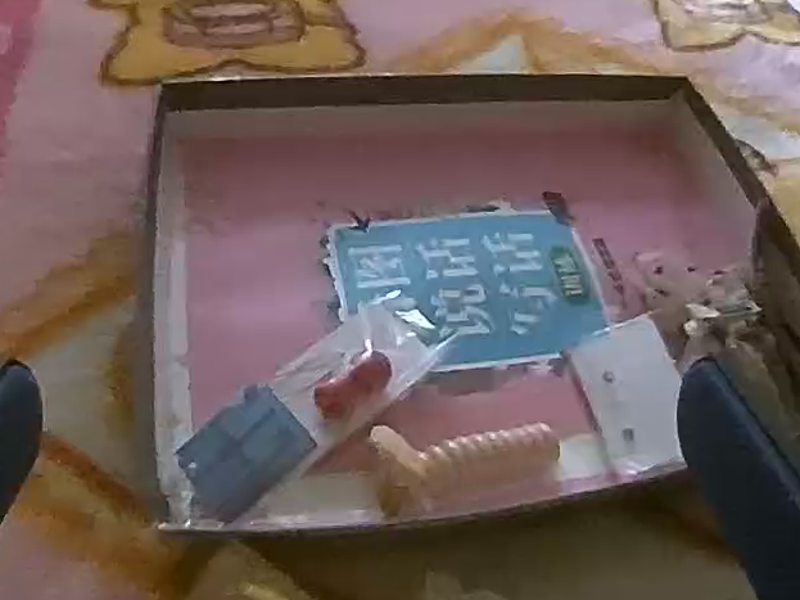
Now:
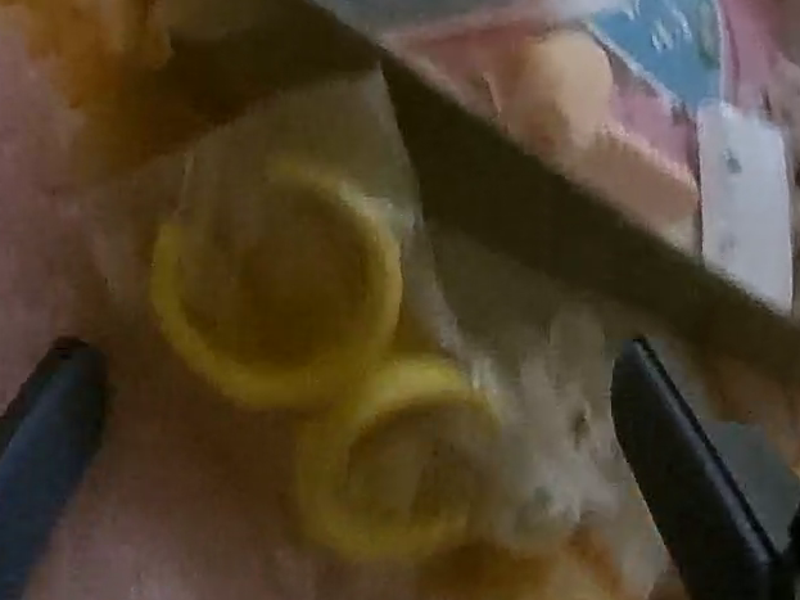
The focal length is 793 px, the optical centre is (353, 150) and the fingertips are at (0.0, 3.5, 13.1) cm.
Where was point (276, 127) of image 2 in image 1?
[215, 575]
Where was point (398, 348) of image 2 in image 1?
out of view
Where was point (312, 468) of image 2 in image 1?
out of view
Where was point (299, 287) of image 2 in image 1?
out of view
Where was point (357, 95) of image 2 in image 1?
[233, 553]
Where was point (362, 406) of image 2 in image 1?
out of view
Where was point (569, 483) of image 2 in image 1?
out of view
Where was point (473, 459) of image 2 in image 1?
out of view
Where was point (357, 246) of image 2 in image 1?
out of view
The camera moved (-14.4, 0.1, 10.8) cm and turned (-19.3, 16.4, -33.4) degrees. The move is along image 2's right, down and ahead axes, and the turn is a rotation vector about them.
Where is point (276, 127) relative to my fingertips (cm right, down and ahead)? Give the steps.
Match in image 1: (215, 575)
Lens distortion: too large to triangulate
Depth ≈ 11.6 cm
Right of the camera = (x − centre x) × depth / focal length = (276 − 353) × 11.6 / 793 = -1.1 cm
Down from the camera = (y − centre y) × depth / focal length = (127 − 150) × 11.6 / 793 = -0.3 cm
Offset = (right, down, depth) − fingertips = (-1.1, -0.3, 11.6) − (0.0, 3.5, 13.1) = (-1.1, -3.8, -1.5) cm
Would the fingertips close on that exact spot? no
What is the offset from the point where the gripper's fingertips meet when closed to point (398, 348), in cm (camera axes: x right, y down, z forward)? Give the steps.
Match in image 1: out of view, so can't triangulate
Depth ≈ 11.6 cm
Right of the camera = (x − centre x) × depth / focal length = (398 − 353) × 11.6 / 793 = 0.7 cm
Down from the camera = (y − centre y) × depth / focal length = (348 − 150) × 11.6 / 793 = 2.9 cm
Offset = (right, down, depth) − fingertips = (0.7, 2.9, 11.6) − (0.0, 3.5, 13.1) = (0.7, -0.6, -1.5) cm
Would the fingertips close on that exact spot? yes
